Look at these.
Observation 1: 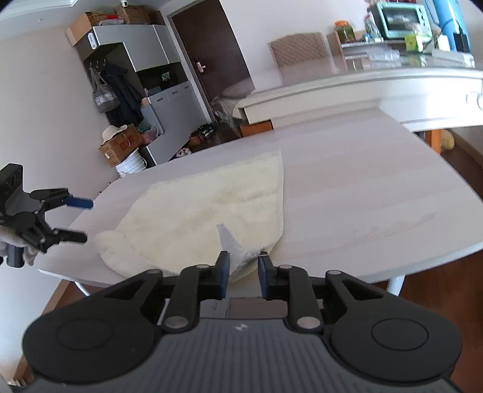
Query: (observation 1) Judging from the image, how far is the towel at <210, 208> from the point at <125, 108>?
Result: approximately 8.1 ft
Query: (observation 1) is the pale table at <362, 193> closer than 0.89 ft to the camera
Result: yes
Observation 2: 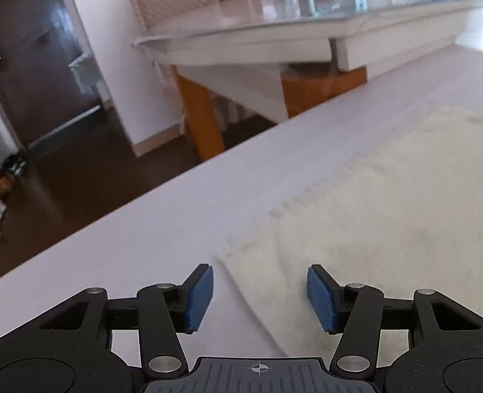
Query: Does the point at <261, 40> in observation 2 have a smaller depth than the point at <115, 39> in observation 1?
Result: yes
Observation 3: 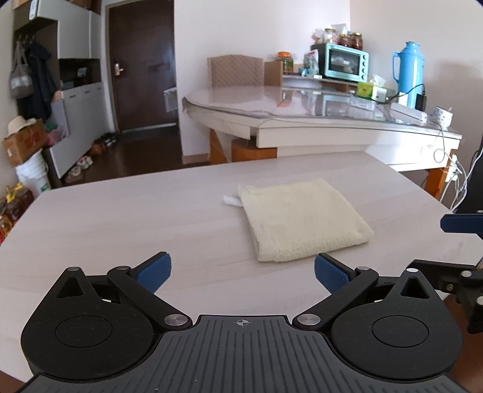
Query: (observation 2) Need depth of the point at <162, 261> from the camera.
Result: approximately 0.7 ft
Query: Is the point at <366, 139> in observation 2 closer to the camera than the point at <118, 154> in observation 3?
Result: yes
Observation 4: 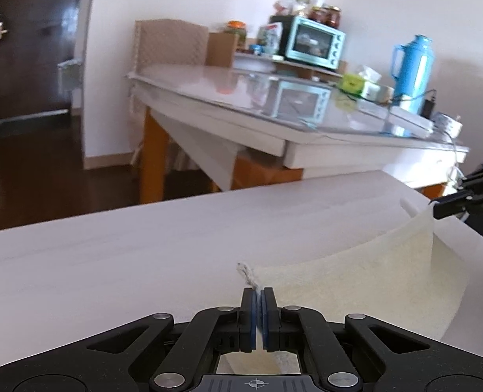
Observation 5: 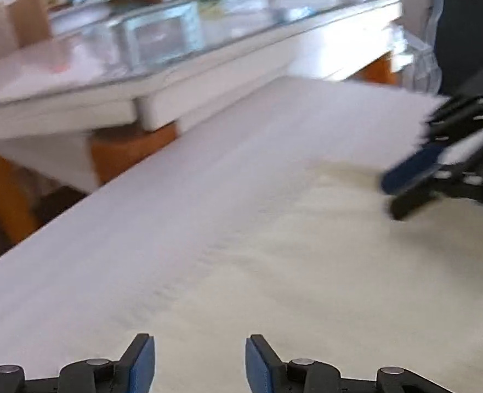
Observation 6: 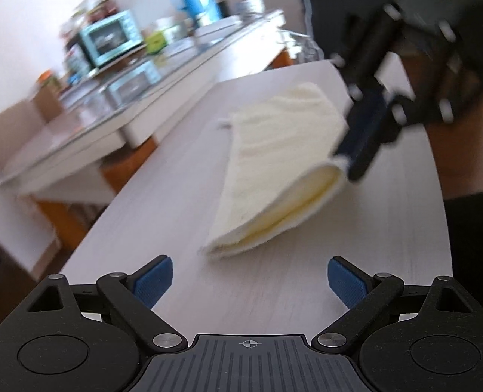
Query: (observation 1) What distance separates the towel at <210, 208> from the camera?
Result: approximately 1.0 ft
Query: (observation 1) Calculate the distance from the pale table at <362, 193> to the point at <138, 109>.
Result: approximately 8.6 ft
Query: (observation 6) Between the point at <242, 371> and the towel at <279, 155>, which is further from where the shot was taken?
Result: the towel at <279, 155>
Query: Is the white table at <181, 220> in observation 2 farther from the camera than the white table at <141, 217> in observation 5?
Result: no
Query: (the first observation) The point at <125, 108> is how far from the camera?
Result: approximately 6.9 ft
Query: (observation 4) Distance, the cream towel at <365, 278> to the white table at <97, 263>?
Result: approximately 0.8 ft
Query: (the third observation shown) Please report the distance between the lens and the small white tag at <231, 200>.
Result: approximately 1.1 ft
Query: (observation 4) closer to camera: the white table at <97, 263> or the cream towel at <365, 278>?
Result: the cream towel
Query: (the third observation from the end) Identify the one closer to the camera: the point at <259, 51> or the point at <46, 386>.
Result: the point at <46, 386>
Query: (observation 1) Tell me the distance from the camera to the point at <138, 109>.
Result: approximately 7.3 ft
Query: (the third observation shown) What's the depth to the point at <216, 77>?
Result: approximately 4.9 ft
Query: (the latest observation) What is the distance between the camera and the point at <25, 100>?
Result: approximately 3.9 ft
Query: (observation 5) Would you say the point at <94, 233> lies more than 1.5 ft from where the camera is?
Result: no
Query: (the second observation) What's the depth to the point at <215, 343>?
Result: approximately 0.5 ft
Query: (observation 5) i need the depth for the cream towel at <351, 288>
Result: approximately 0.8 ft
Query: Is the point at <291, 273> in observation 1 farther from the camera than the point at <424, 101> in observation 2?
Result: no
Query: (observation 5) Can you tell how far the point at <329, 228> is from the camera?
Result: approximately 1.0 ft
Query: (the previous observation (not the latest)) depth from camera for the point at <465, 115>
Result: approximately 0.9 ft
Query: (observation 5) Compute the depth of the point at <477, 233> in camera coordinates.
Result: approximately 0.9 ft
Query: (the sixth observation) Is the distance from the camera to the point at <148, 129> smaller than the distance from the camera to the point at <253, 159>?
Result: no
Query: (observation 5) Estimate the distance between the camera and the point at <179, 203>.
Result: approximately 1.2 ft
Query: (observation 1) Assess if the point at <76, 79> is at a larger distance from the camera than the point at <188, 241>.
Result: yes
